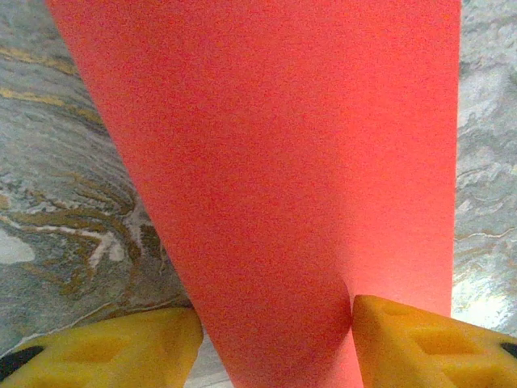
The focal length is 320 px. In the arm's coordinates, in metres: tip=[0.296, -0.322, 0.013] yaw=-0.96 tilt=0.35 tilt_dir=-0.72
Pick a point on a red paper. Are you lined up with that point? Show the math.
Red paper: pixel (283, 131)
Going straight down, the gripper lands at: (266, 313)
Offset right in the picture ≈ 0.003 m
Offset up in the picture ≈ 0.053 m
Picture right, in the arm's axes = (cos(yaw), sin(yaw)) = (cos(-0.96), sin(-0.96)) = (0.574, -0.819)
Picture up, in the arm's axes = (-sin(yaw), cos(yaw)) = (0.819, 0.574)
Move = offset right * picture right + offset up * picture up = 0.003 * (0.574, -0.819) + 0.053 * (0.819, 0.574) = (0.045, 0.028) m
New position = tip + move = (0.296, -0.322) + (0.045, 0.028) = (0.341, -0.294) m
Length of the move = sqrt(0.045^2 + 0.028^2) = 0.053 m
Lined up (within 0.02 m)? 0.053 >= 0.02, so no
